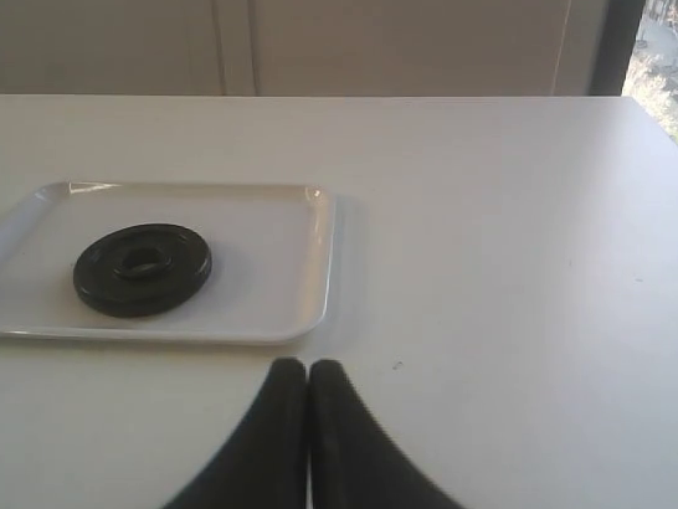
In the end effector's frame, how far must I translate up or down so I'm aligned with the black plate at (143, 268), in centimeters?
Go 9.8 centimeters down.

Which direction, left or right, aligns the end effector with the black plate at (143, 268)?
Left!

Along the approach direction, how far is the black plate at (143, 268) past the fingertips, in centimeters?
About 29.6 centimeters, forward only.

